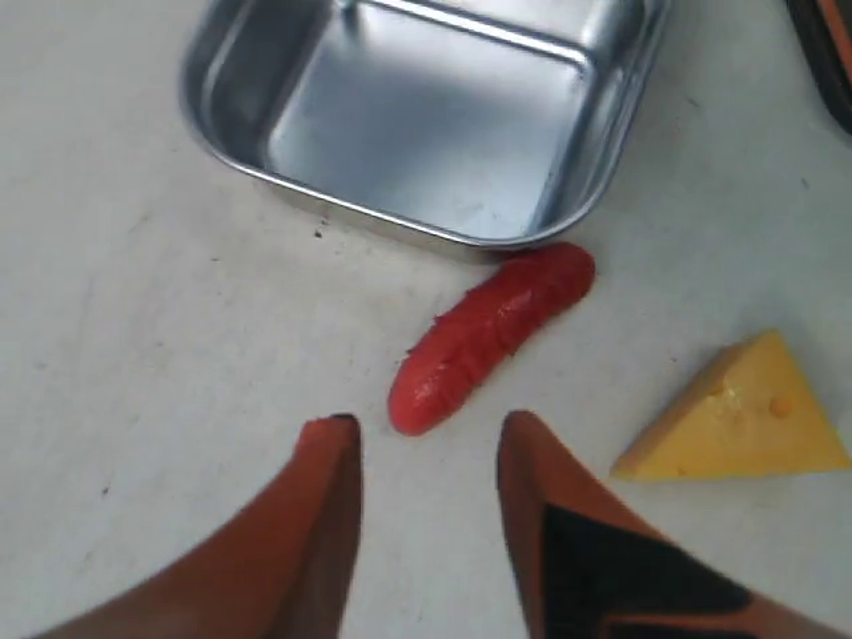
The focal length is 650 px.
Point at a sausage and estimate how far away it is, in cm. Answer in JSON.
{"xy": [542, 282], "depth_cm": 23.5}
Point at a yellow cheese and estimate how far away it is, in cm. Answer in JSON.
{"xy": [750, 418], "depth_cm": 21.2}
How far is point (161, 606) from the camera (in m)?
0.063
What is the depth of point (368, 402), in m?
0.243
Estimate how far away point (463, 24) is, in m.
0.288
